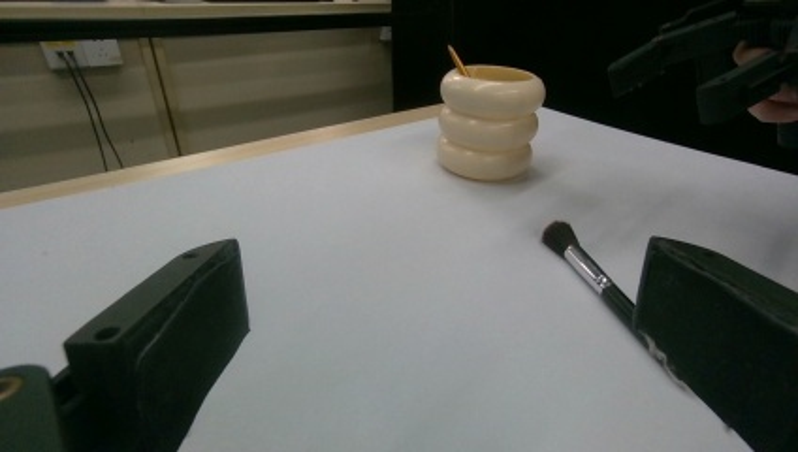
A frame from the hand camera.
Tell me the distance between the camera and the cream holder near (494, 98). Measure in metres. Format: JSON

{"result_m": 0.373}

To grasp the cream holder near (494, 98), what opening width is needed in metres? Format: JSON

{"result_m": 0.097}

